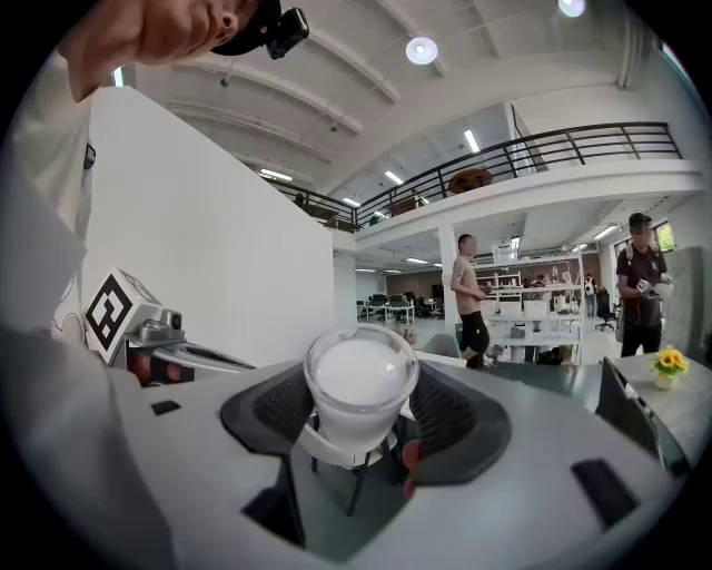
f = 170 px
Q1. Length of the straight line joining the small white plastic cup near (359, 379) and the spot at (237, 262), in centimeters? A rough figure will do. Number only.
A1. 144

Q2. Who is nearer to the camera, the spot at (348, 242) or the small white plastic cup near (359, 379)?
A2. small white plastic cup near (359, 379)

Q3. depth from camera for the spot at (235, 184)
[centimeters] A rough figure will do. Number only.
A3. 115

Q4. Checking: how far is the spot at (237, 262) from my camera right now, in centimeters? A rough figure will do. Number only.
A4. 113

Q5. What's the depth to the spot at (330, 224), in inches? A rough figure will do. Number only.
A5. 185

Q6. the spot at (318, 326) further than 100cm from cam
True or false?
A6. True.

